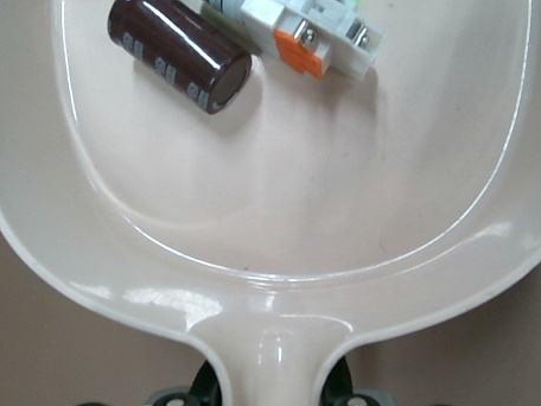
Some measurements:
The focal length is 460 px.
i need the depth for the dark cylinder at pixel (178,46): 19.9 cm
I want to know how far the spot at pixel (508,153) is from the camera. 18.5 cm
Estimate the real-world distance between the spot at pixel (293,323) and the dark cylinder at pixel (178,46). 12.4 cm
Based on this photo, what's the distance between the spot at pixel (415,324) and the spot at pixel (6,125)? 16.2 cm
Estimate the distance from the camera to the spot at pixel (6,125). 17.9 cm
